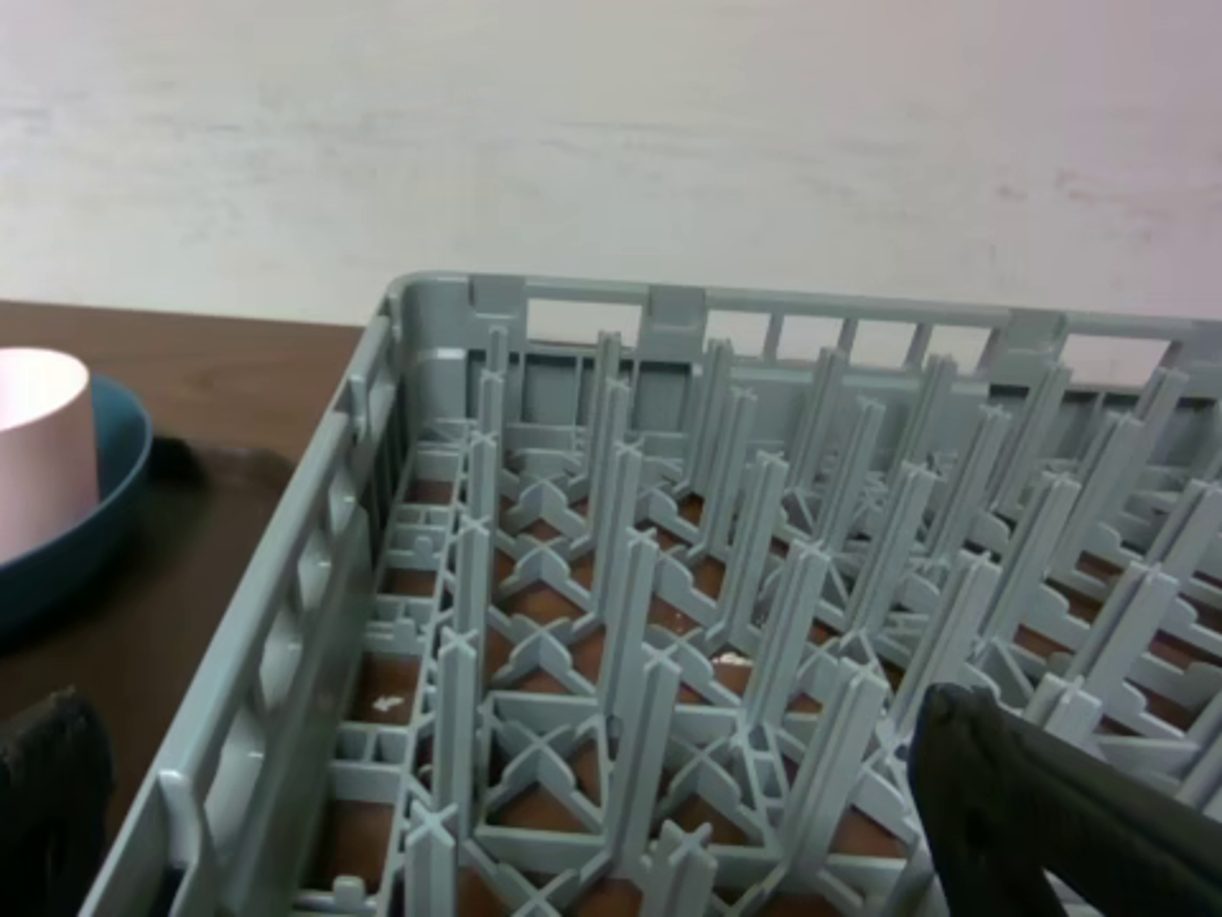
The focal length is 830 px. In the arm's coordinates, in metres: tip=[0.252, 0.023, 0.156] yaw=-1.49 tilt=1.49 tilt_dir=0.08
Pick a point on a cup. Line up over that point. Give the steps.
Cup: at (16, 393)
Spot straight below the gripper: below the image
Gap right in the image: about -0.203 m
Gap up in the image: about 0.252 m
Image right, in the arm's axes = (cos(yaw), sin(yaw)) = (cos(-1.49), sin(-1.49)) = (0.081, -0.997)
Image up, in the arm's axes = (-sin(yaw), cos(yaw)) = (0.997, 0.081)
Move = gap right * image right + gap up * image up = -0.203 * (0.081, -0.997) + 0.252 * (0.997, 0.081) = (0.235, 0.223) m
Target = tip + move = (0.252, 0.023) + (0.235, 0.223) = (0.487, 0.246) m
Length of the move = sqrt(0.235^2 + 0.223^2) = 0.324 m
Already lined up (within 0.02 m)? 0.324 >= 0.02, so no
